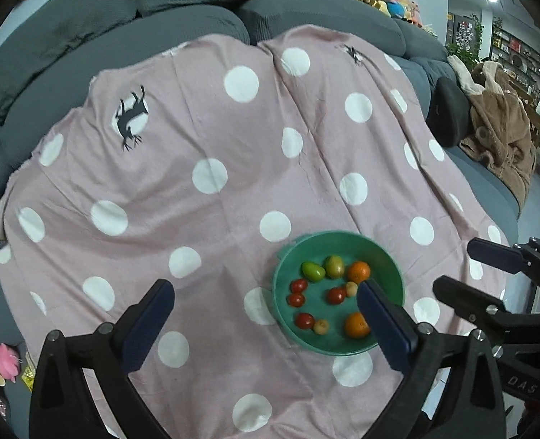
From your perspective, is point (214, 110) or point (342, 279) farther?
point (342, 279)

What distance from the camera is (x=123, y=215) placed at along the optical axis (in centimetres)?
32.2

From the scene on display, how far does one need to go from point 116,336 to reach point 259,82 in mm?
417

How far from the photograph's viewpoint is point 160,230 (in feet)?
1.222

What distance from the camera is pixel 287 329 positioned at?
267 millimetres

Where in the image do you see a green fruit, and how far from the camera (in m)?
(312, 271), 0.374 m

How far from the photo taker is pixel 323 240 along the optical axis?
373 millimetres

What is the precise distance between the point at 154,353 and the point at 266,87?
551 millimetres

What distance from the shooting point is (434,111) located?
0.686m

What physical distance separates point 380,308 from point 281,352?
0.839ft

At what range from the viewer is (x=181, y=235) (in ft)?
1.335

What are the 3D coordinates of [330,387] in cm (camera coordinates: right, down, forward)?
(9.5, 26.0, 26.0)

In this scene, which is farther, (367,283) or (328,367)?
(328,367)

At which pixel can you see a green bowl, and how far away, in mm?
(390, 268), 321 mm

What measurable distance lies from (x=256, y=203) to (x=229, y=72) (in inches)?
10.75

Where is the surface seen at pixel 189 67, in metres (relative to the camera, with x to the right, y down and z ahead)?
(-0.139, -0.264, 0.299)

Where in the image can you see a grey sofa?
(87, 30)

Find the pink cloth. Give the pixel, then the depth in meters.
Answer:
[209,134], 0.345 meters

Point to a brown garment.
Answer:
(500, 134)

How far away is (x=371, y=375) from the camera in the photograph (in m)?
0.263

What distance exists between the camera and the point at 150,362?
0.999ft
